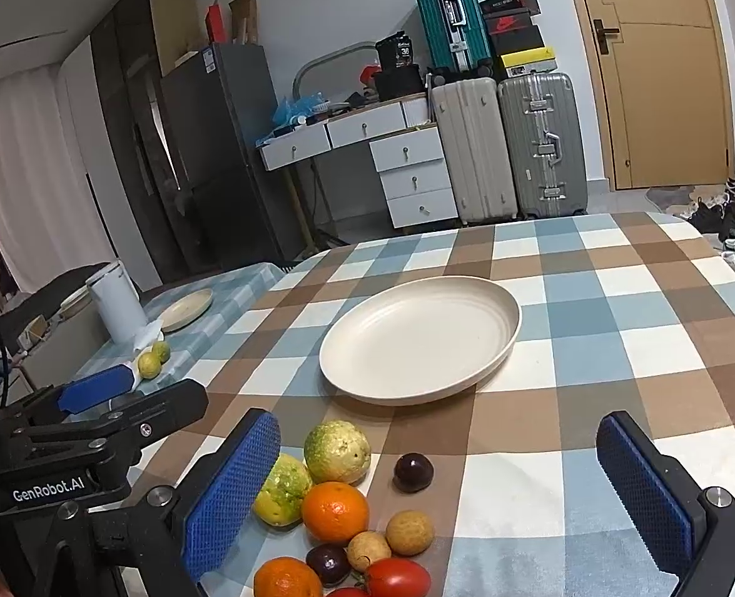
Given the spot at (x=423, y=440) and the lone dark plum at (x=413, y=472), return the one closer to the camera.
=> The lone dark plum at (x=413, y=472)
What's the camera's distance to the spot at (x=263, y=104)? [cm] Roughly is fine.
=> 215 centimetres
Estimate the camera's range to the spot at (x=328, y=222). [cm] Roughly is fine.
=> 259 centimetres
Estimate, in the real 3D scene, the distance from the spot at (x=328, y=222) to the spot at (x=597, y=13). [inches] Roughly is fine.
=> 86 inches
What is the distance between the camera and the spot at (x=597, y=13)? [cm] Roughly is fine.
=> 143 centimetres
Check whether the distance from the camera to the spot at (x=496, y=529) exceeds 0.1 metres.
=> Yep
